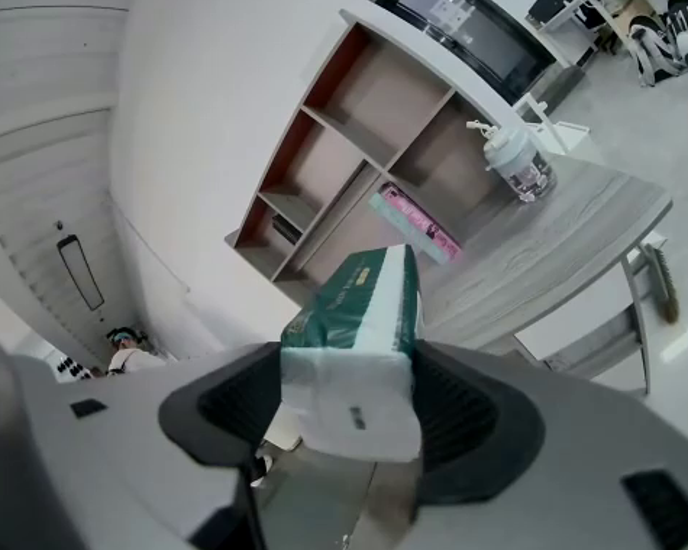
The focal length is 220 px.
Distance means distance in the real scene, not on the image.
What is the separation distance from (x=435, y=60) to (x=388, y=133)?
23.2 cm

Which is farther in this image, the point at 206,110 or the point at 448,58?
the point at 206,110

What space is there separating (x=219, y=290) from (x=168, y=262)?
0.596 metres

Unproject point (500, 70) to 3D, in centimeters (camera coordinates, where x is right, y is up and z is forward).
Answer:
(199.9, 246.5, 165.2)

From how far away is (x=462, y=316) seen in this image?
1.199 ft

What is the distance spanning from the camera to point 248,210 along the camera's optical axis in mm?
699

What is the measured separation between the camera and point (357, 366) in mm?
79

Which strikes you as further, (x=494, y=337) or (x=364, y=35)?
(x=364, y=35)

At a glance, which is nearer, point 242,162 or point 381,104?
point 381,104

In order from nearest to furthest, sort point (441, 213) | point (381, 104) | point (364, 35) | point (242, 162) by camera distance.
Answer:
point (364, 35), point (381, 104), point (441, 213), point (242, 162)

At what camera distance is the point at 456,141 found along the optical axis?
483 mm

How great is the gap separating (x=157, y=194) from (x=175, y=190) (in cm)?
26.1

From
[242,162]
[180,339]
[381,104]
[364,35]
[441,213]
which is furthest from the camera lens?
[180,339]

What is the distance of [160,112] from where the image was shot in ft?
2.358

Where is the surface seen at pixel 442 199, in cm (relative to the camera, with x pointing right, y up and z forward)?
(29.4, 21.9, 59.1)

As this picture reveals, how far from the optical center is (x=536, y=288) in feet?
0.834

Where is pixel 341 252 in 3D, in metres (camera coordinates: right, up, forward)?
(-0.011, 0.084, 0.823)

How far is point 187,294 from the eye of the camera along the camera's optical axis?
5.252 feet

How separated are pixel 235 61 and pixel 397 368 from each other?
97.2 centimetres

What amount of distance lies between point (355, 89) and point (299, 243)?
504 mm

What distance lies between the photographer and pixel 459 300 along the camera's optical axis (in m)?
0.397

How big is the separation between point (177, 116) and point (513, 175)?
1.288 metres

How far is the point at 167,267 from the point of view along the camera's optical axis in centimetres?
150.1
